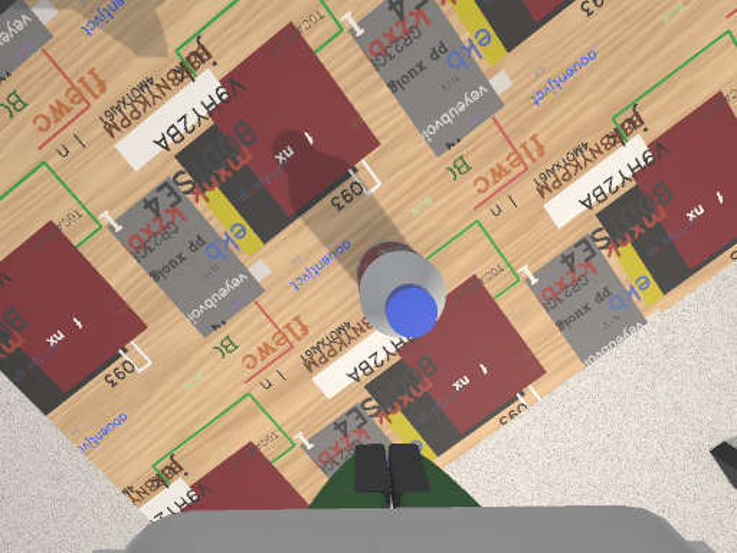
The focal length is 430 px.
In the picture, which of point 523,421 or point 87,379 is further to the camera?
point 523,421

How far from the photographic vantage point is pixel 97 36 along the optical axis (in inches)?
13.90

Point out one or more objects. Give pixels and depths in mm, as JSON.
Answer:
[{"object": "bottle", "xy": [406, 300], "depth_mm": 248}]

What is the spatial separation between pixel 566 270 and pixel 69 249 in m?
0.452

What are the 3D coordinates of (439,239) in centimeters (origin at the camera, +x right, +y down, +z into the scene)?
(6.5, -3.4, 39.4)

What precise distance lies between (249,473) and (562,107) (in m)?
0.451

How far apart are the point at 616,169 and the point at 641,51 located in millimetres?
101

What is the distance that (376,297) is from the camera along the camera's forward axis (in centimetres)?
27.5

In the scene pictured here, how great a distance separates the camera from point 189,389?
408mm

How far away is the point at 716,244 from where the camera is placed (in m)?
0.405

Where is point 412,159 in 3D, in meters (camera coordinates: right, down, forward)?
(0.039, -0.104, 0.380)

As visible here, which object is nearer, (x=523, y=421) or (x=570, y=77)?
(x=570, y=77)

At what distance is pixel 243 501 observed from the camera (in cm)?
43.0

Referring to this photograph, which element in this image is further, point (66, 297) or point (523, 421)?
point (523, 421)

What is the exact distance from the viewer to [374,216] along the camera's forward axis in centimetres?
38.8

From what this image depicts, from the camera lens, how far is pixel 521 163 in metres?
0.385

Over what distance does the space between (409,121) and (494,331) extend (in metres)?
0.210

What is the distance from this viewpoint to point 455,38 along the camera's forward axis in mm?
365
